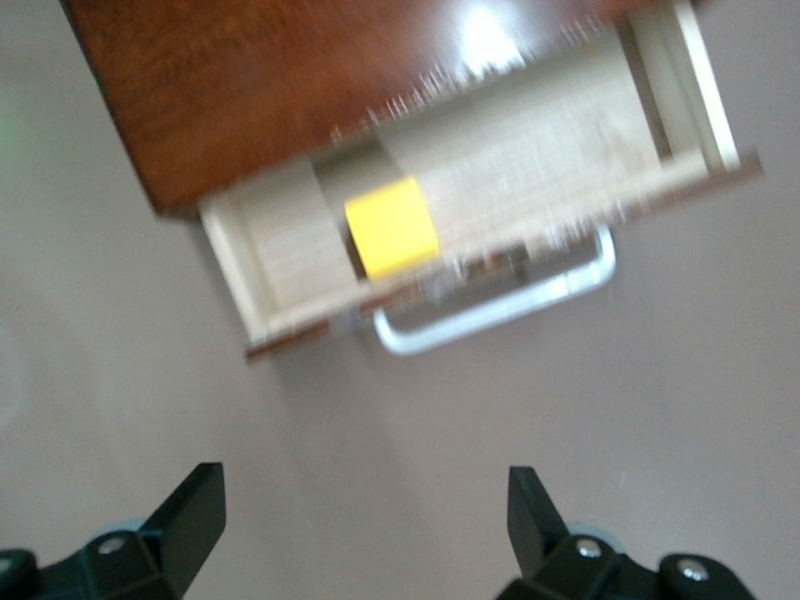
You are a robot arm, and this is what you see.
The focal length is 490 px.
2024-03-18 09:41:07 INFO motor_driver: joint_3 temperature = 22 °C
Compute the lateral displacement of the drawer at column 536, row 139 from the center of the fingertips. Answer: The lateral move that lines the hand up with the drawer at column 536, row 139 is 10.8 cm to the right.
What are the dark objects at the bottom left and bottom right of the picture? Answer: They are the black fingers of a gripper.
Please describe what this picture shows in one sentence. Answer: The picture shows an open wooden drawer with a metal handle and a yellow block inside it, with two black gripper fingers visible at the bottom edge.
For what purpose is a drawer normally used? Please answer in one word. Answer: Storage
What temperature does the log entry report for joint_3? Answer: 22 °C
